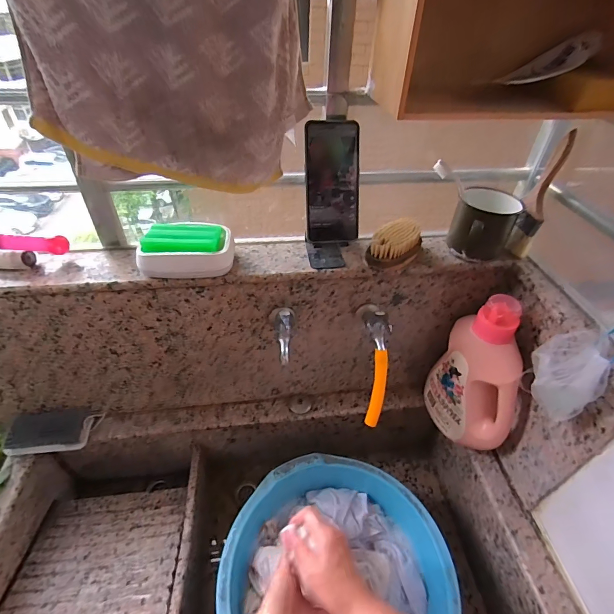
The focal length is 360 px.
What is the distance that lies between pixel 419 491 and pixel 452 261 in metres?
0.580

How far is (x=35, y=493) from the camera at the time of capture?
669 mm

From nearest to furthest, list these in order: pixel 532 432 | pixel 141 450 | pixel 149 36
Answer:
pixel 149 36
pixel 532 432
pixel 141 450

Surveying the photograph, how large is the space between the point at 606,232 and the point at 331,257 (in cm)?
37.6

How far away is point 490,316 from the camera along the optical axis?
571 millimetres

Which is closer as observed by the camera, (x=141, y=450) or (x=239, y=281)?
(x=239, y=281)

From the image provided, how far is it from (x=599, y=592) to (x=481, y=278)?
0.461 meters

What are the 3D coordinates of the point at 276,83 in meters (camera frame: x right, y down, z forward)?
(-0.037, -0.271, 0.439)

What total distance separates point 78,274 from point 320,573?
1.675 ft

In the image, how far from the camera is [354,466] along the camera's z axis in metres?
0.721

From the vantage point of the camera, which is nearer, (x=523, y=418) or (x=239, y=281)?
(x=239, y=281)

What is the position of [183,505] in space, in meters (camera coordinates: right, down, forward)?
(-0.244, 0.392, 0.716)

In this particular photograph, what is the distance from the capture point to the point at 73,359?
618 millimetres

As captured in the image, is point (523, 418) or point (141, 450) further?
point (141, 450)

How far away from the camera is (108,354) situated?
2.032ft

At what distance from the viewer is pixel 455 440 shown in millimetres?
694

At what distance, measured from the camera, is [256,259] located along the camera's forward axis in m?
0.579

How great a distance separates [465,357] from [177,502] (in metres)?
0.616

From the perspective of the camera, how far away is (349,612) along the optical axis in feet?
1.276

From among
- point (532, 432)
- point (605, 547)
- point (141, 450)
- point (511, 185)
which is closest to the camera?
point (605, 547)

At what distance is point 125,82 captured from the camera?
38.9cm

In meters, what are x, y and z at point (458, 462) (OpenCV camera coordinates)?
(0.327, 0.336, 0.785)

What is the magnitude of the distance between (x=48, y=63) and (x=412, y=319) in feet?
2.008
